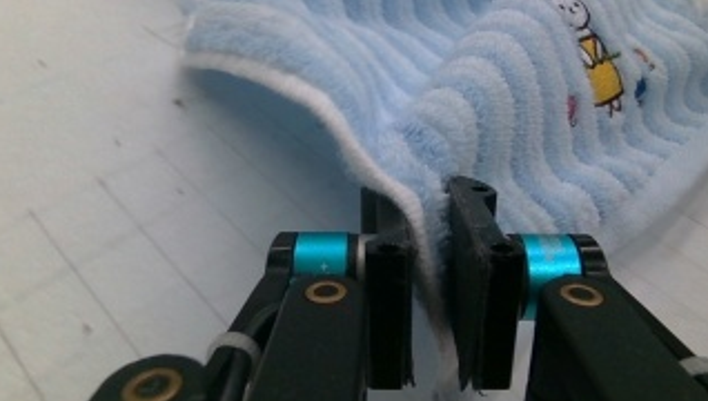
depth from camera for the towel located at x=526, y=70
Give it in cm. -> 14.5 cm
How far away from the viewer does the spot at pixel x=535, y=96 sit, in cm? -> 14.6 cm
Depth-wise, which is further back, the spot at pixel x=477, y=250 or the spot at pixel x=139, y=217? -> the spot at pixel x=139, y=217
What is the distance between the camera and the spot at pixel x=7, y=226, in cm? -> 13.9 cm
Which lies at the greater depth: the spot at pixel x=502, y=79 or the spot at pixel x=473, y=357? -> the spot at pixel x=502, y=79
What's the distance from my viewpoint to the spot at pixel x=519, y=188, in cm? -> 14.3 cm
